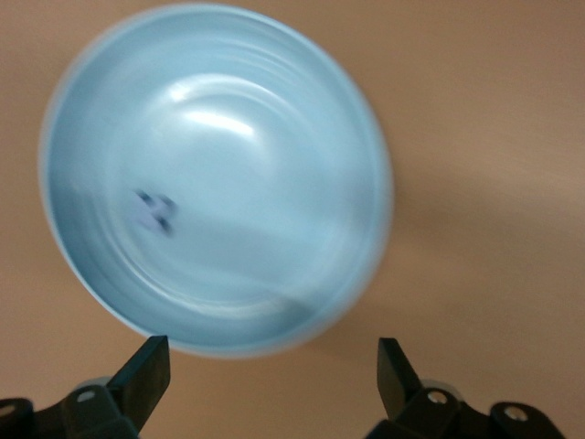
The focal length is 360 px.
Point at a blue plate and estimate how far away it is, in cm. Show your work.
Pixel: (82, 265)
Edge pixels: (84, 286), (347, 75)
Apparent size = √((347 − 84)² + (286 − 75)²) = 337 px
True size ≈ 19.7 cm
Distance from the camera = focal length × true size / apparent size = 360 × 19.7 / 337 = 21.0 cm
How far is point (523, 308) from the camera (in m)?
0.23
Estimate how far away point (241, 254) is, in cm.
22.8
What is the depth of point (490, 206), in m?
0.21
